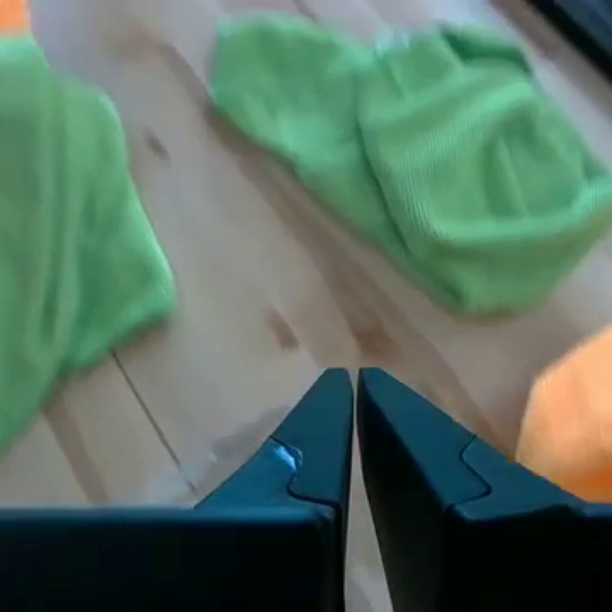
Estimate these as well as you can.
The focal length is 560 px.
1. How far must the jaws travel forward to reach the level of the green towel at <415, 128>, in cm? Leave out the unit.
22.2
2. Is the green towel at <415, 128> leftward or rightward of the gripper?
right
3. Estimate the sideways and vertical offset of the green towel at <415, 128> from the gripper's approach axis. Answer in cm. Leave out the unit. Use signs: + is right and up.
[4.5, 3.9]
